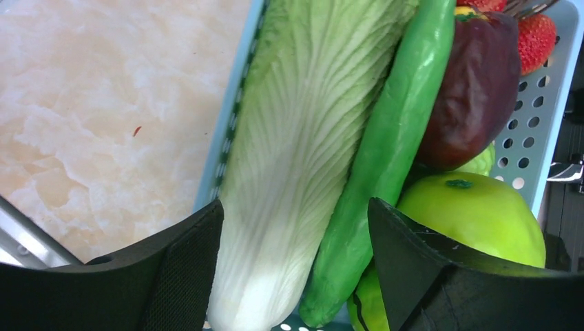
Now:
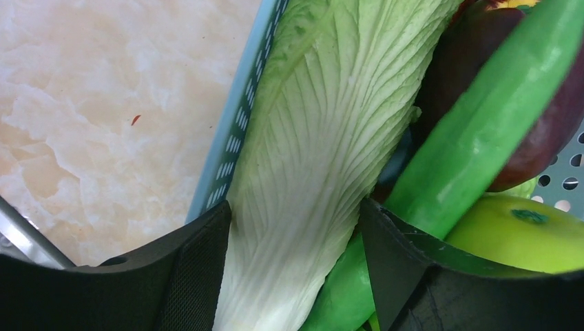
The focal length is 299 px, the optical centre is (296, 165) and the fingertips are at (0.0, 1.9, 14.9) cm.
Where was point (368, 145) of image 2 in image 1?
[328, 137]
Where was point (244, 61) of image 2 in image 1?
[234, 72]
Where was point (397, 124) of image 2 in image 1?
[356, 119]
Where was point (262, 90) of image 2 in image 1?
[242, 96]
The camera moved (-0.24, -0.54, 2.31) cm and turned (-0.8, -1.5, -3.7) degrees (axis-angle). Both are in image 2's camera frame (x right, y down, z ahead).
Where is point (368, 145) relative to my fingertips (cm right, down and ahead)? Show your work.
In image 1: (328, 137)
Lens distortion: too large to triangulate
Estimated depth ≈ 13.4 cm
Right of the camera = (x − centre x) × depth / focal length = (368 − 296) × 13.4 / 299 = 3.2 cm
Down from the camera = (y − centre y) × depth / focal length = (145 − 165) × 13.4 / 299 = -0.9 cm
Offset = (right, down, depth) − fingertips = (3.2, -0.9, 13.4) − (0.0, 1.9, 14.9) = (3.2, -2.8, -1.5) cm
Is that point where the fingertips would close? no
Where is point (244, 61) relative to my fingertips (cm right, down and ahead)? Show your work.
In image 1: (234, 72)
Lens distortion: small
Without the rotation = (234, 72) rotated by (0.8, 1.5, 3.7) degrees = (248, 64)
Shift in x = 248 − 244 = 4 px, too small to triangulate
Estimated depth ≈ 13.6 cm
Right of the camera = (x − centre x) × depth / focal length = (244 − 296) × 13.6 / 299 = -2.4 cm
Down from the camera = (y − centre y) × depth / focal length = (61 − 165) × 13.6 / 299 = -4.7 cm
Offset = (right, down, depth) − fingertips = (-2.4, -4.7, 13.6) − (0.0, 1.9, 14.9) = (-2.4, -6.6, -1.3) cm
Is that point where the fingertips would close? no
